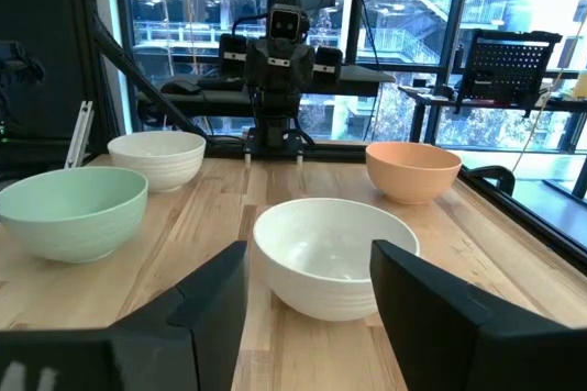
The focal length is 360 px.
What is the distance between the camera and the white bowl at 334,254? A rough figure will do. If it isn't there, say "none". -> 386 mm
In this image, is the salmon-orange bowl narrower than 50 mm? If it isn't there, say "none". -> No
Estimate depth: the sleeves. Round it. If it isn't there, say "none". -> none
